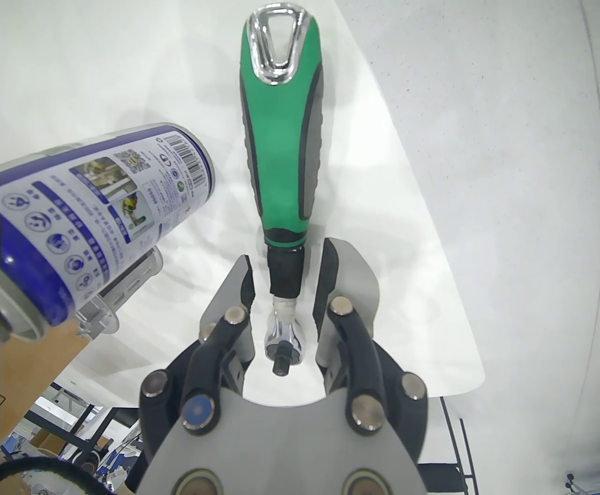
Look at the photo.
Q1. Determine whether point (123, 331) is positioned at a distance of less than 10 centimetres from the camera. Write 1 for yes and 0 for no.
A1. 0

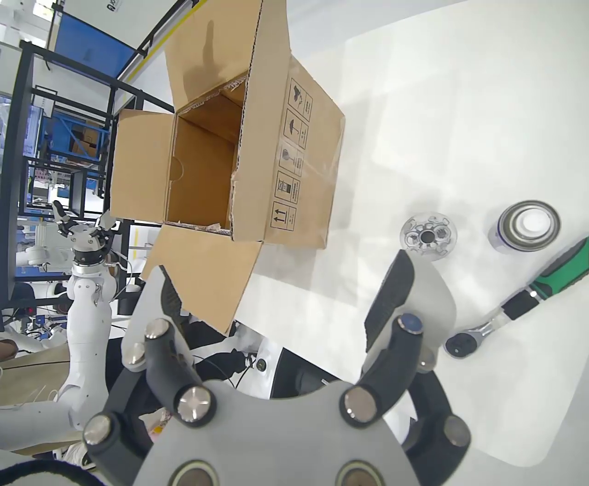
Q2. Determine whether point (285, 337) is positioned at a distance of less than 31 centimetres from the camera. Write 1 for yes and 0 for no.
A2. 0

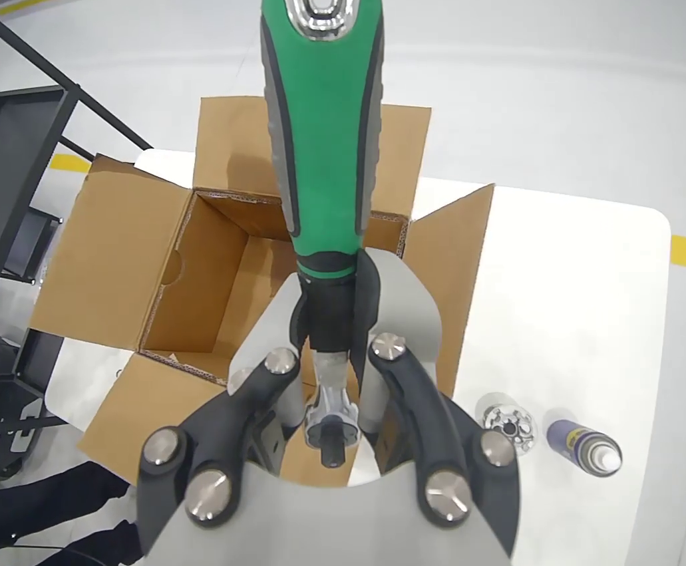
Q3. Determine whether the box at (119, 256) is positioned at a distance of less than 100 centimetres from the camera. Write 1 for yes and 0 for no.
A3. 1

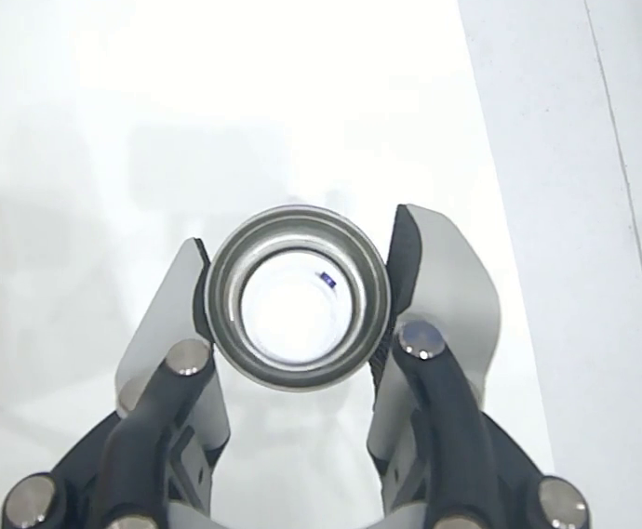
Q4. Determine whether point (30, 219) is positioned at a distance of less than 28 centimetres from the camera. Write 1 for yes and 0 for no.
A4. 1

